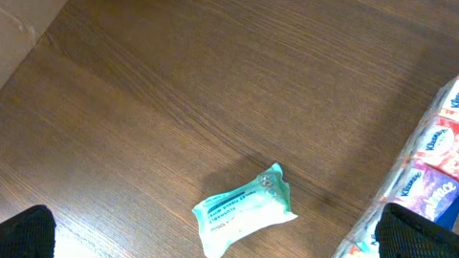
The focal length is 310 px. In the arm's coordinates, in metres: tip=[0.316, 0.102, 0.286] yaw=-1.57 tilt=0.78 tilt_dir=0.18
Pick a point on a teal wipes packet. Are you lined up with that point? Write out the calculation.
Teal wipes packet: pixel (242, 217)
Where the gripper would land if lowered straight down: (268, 214)
Gap right in the image ≈ -0.028 m
Gap up in the image ≈ -0.003 m
Image right, in the arm's axes = (cos(yaw), sin(yaw)) = (cos(-1.57), sin(-1.57)) = (0.001, -1.000)
Image up, in the arm's axes = (-sin(yaw), cos(yaw)) = (1.000, 0.001)
Move = gap right × image right + gap up × image up = -0.028 × (0.001, -1.000) + (-0.003) × (1.000, 0.001) = (-0.003, 0.028) m
Target = tip + move = (0.316, 0.102) + (-0.003, 0.028) = (0.313, 0.130) m
Distance to move = √((-0.003)² + 0.028²) = 0.028 m
Lined up (within 0.02 m)? 0.028 ≥ 0.02, so no
